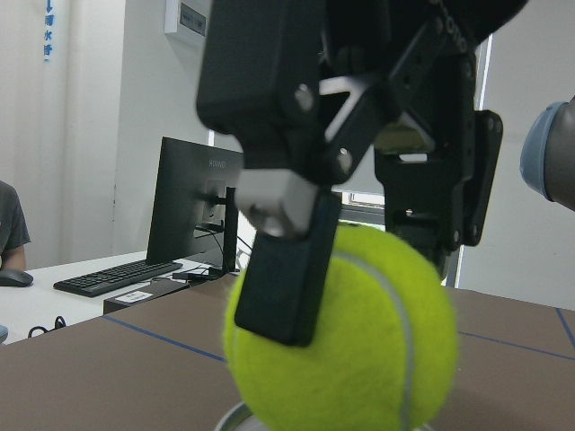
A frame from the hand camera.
Query: The spot at pixel (149, 377) — depth in m?
Result: 0.565 m
Query: Could you check which is nearer to the camera, the spot at pixel (214, 176) or the spot at pixel (330, 169)?
Result: the spot at pixel (330, 169)
Query: Next, the distance between the spot at pixel (149, 377) and the spot at pixel (482, 300). (in m)
Result: 0.907 m
Query: Is the spot at pixel (394, 296) nearer to the point the photo was taken from than the spot at pixel (482, 300)?
Result: yes
Query: Checking: how far is the spot at pixel (111, 186) from my camera right now in m?
Result: 2.258 m
Query: distance camera the spot at pixel (5, 303)
(in m)
Result: 1.025 m
